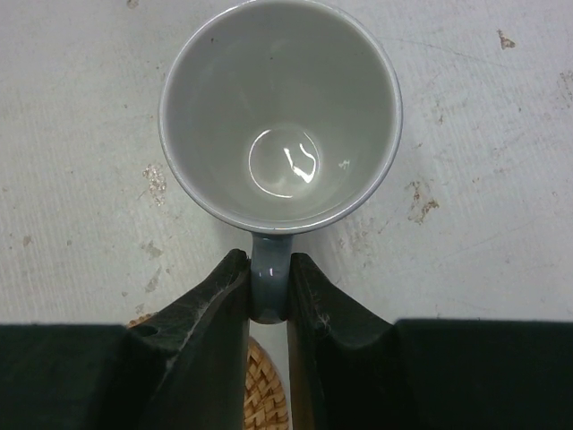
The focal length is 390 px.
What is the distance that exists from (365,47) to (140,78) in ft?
0.453

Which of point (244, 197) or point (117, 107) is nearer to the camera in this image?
point (244, 197)

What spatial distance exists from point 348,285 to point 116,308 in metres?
0.117

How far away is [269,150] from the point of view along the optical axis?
155 millimetres

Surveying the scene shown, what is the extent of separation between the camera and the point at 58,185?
0.656 feet

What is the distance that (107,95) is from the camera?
0.204 metres

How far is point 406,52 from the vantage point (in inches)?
7.91

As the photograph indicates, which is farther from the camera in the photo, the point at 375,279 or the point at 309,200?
the point at 375,279

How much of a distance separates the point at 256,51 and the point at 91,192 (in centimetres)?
12.4

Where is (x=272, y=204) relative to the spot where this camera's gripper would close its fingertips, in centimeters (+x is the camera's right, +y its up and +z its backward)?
(0.2, 2.2, -0.3)

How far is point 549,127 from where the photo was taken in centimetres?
19.5

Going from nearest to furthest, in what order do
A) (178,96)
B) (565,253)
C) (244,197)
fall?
(178,96)
(244,197)
(565,253)

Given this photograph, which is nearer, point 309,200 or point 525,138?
point 309,200

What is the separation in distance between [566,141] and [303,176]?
0.455ft

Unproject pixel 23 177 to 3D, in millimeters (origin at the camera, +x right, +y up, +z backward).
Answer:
(-140, 20, -201)

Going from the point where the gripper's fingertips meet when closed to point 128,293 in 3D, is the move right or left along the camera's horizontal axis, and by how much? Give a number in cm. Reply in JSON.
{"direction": "left", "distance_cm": 7.3}

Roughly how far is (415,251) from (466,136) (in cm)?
6.3

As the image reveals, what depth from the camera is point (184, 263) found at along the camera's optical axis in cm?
19.4

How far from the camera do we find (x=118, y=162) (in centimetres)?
20.0

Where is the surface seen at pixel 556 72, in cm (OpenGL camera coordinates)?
(13.6, 7.2, -19.8)

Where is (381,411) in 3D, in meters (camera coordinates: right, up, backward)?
(0.011, -0.023, -0.046)

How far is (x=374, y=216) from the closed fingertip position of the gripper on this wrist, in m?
0.070

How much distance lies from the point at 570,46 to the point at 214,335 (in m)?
0.227

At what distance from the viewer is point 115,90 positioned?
204 mm

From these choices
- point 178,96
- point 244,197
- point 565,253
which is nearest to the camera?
point 178,96

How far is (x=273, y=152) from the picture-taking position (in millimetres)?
156

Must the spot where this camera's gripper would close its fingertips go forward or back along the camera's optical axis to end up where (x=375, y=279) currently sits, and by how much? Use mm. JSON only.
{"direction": "forward", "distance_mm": 42}
